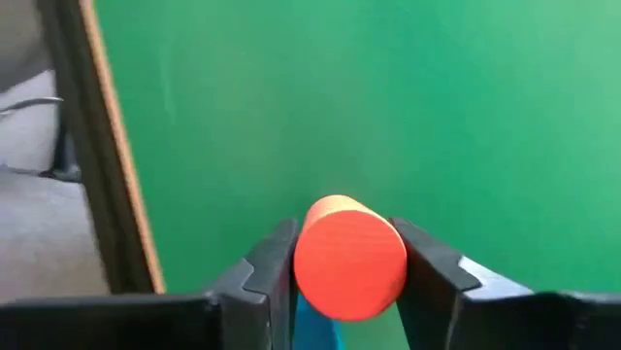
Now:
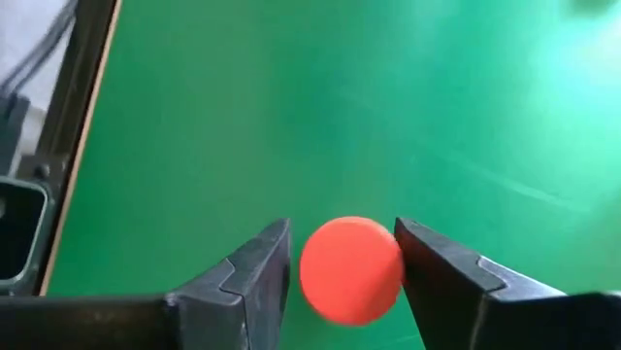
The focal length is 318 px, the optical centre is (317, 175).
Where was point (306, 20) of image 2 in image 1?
out of view
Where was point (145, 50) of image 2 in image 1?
out of view
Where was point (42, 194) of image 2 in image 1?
out of view
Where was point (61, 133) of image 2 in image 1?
out of view
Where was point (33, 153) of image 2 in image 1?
out of view
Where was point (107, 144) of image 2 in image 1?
out of view
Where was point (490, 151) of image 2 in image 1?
out of view
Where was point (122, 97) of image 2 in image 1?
out of view
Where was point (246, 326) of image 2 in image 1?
on the gripper
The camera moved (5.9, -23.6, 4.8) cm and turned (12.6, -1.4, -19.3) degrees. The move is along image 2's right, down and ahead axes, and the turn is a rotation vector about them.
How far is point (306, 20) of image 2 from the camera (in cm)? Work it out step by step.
In image 1: out of view, so can't triangulate
Estimated depth ≈ 17.7 cm
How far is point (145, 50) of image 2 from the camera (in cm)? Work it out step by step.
In image 1: out of view, so can't triangulate
Estimated depth ≈ 17.5 cm
